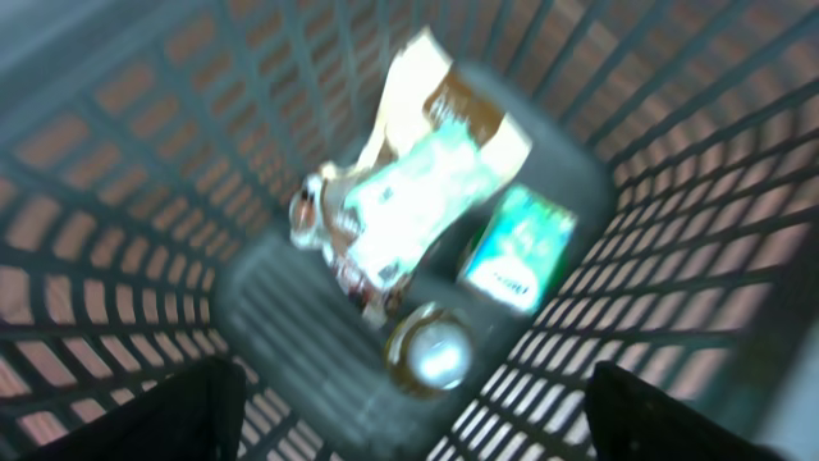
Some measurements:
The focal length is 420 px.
### Based on this wrist cam shot, is the grey cap @ [439, 351] left of where the TCP is now? Reply YES or NO.
NO

### How far forward, along the gripper's axis, is the grey cap @ [439, 351] from the tips of the jaws in inches?
3.3 inches

